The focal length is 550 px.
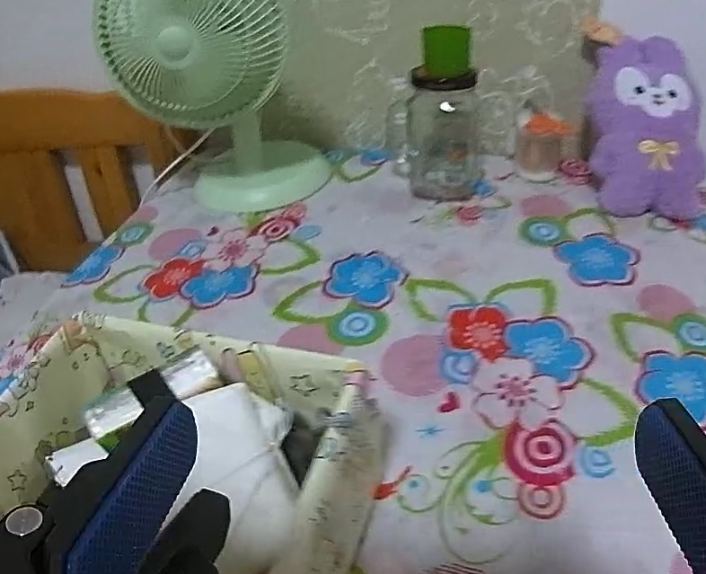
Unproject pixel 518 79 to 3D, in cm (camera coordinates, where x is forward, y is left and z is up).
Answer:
(63.1, -20.3, 25.7)

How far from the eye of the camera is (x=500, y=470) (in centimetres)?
32.0

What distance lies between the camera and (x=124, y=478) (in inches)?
3.38

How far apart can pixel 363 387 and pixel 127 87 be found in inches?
17.33

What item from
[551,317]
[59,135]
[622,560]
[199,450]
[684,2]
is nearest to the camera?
[199,450]

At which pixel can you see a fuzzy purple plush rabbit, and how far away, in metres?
[648,128], 0.505 metres

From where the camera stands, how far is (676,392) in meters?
0.34

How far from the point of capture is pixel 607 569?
25.3 centimetres

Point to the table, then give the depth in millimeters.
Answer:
(599, 541), 268 millimeters

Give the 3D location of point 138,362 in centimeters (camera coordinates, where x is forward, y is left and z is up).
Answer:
(32.2, 13.3, -4.7)

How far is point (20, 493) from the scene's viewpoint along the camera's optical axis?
0.26 meters

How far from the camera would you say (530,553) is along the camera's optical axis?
0.27m

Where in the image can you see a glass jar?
(444, 136)

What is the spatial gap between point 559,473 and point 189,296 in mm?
351

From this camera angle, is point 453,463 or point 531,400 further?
point 531,400

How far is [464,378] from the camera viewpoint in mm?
386

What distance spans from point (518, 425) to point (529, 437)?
0.039ft

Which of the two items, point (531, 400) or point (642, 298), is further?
point (642, 298)

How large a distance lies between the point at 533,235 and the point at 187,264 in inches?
13.66

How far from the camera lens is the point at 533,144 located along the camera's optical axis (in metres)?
0.59
